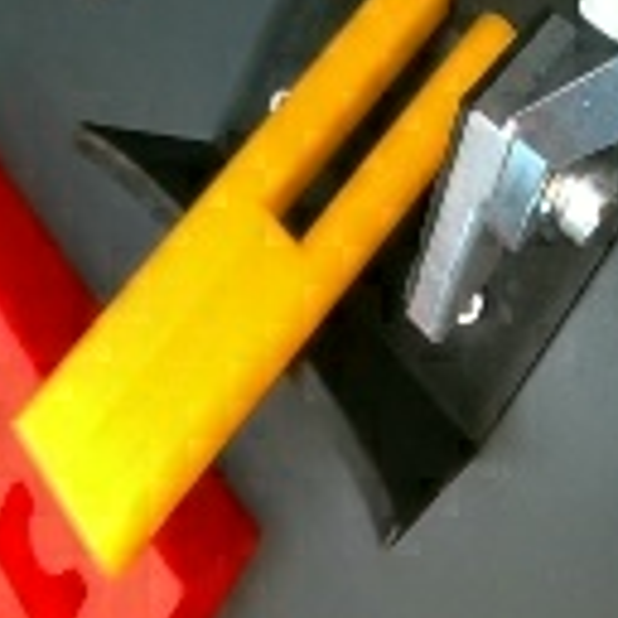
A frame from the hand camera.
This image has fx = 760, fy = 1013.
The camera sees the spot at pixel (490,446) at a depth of 23.9 cm.
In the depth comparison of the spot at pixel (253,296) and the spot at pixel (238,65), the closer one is the spot at pixel (253,296).
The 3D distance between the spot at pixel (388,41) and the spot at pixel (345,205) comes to 3.9 cm.
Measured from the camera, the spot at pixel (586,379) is 22.6 cm away.
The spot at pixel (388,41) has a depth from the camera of 21.0 cm.
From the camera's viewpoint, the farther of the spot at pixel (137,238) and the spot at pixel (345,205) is the spot at pixel (137,238).
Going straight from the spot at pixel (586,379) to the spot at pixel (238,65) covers 13.8 cm.
